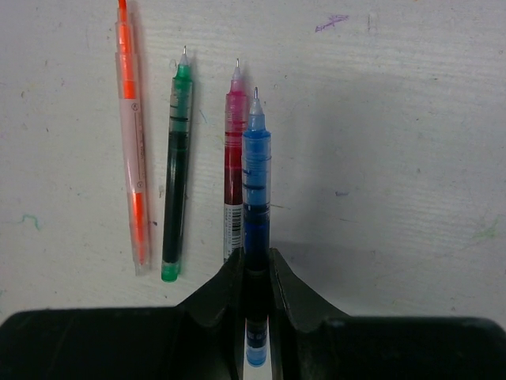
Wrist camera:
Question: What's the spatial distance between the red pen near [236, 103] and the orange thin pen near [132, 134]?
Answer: 0.058 m

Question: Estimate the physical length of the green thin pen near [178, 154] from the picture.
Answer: 0.122 m

